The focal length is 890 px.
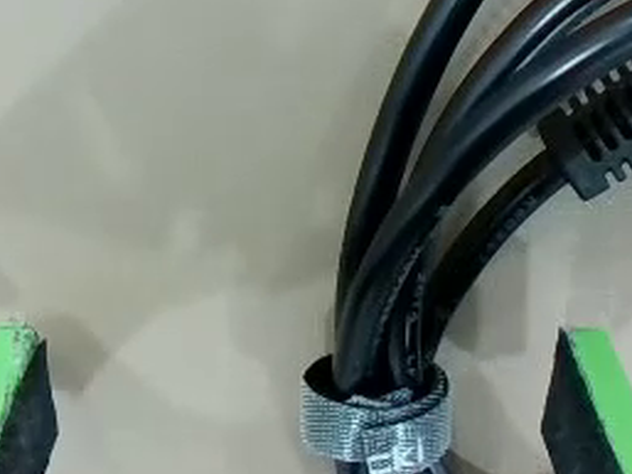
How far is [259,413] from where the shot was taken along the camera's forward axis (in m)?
0.16

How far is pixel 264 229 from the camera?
14.6 cm

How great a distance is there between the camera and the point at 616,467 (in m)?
0.11

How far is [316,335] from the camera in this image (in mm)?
154

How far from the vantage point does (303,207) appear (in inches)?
5.70

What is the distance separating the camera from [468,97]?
0.12 metres

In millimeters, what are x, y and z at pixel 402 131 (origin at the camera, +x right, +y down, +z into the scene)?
(13, -16, 132)

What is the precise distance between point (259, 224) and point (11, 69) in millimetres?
47

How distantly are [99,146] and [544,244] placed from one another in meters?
0.08

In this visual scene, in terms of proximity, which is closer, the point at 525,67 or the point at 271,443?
the point at 525,67

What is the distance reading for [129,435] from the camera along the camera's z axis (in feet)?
0.52

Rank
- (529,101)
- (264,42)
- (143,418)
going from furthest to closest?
(143,418), (264,42), (529,101)

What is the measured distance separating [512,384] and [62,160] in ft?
0.30

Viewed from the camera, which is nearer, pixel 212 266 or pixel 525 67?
pixel 525 67

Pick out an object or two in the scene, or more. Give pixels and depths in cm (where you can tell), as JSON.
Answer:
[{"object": "grey fabric strap", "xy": [370, 413], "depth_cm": 13.6}, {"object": "power cable coil", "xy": [387, 261]}, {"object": "ribbed connector", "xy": [618, 141], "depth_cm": 12.8}]

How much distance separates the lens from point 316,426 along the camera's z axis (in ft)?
0.46

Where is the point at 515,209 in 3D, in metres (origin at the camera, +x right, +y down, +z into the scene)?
(0.032, -0.004, 0.140)

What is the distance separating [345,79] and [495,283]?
1.80 inches
